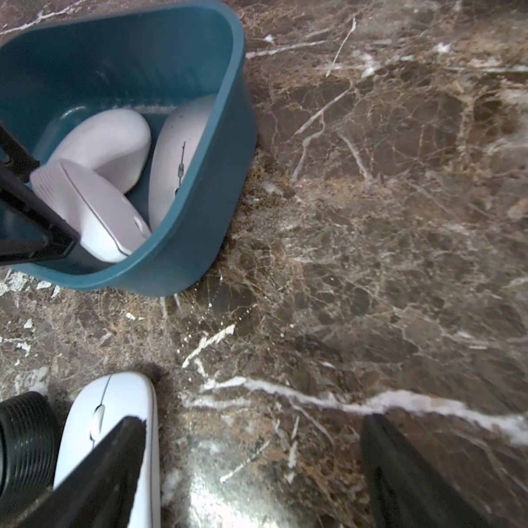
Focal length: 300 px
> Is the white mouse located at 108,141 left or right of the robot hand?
Left
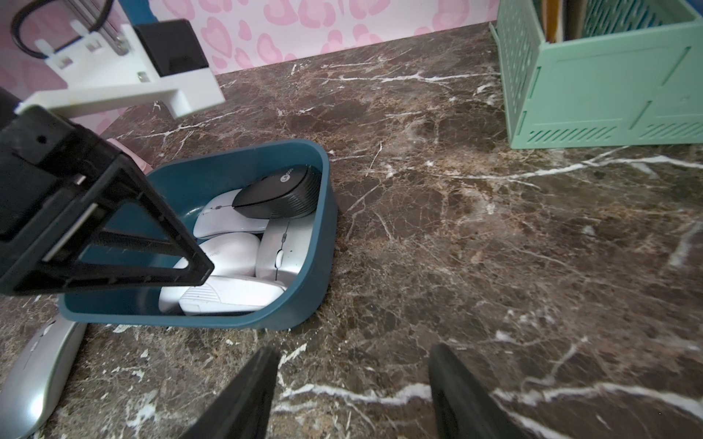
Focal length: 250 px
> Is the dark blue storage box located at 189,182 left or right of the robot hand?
Left
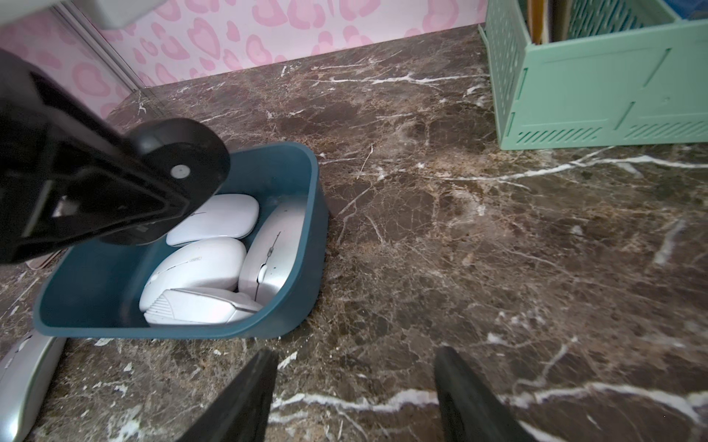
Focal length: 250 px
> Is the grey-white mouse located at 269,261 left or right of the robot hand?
Left
